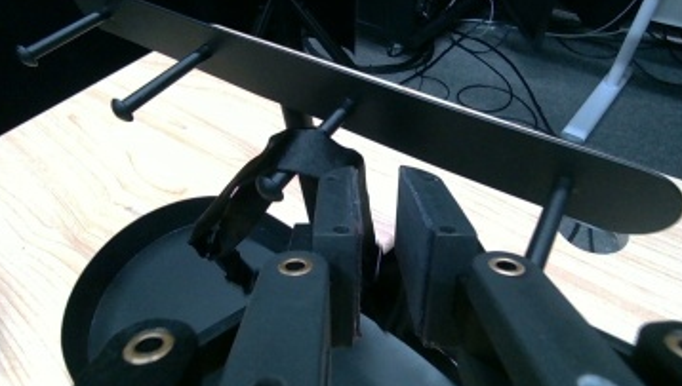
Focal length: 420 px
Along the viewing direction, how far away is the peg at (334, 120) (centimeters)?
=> 12.6 centimeters
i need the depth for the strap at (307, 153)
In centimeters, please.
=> 10.3 centimeters
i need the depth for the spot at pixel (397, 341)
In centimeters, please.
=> 26.1 centimeters
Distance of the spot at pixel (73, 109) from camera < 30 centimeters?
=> No
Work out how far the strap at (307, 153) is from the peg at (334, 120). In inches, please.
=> 1.0 inches
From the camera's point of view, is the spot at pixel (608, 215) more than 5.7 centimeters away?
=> Yes
